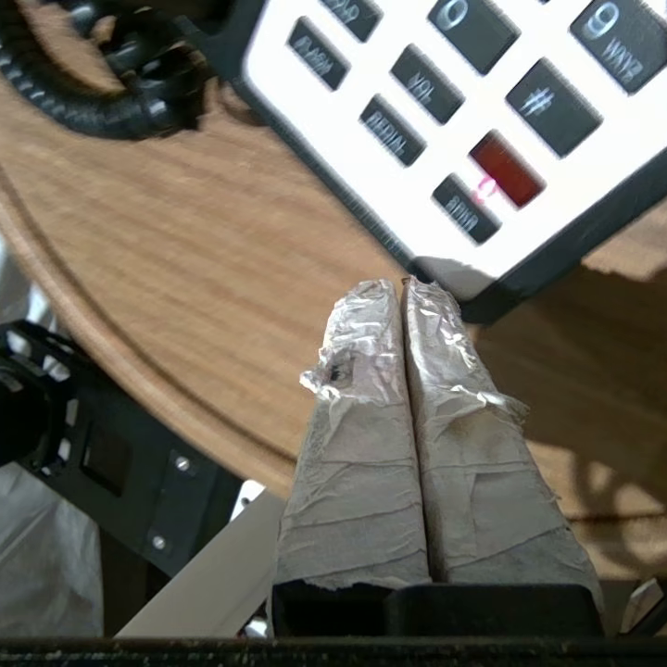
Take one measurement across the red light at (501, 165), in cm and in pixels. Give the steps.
True size ≈ 1.4 cm
Endpoints: (479, 143), (533, 197)
Size in the image = √((533 - 479)² + (197 - 143)²) = 76 px
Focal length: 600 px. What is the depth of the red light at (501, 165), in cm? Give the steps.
Distance from the camera = focal length · true size / size in the image = 600 · 1.4 / 76 = 11.1 cm
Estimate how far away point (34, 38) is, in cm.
19.7
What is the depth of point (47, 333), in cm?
55.8
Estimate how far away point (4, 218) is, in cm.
25.7
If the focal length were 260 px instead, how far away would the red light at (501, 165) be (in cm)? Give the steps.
Distance from the camera = focal length · true size / size in the image = 260 · 1.4 / 76 = 4.8 cm
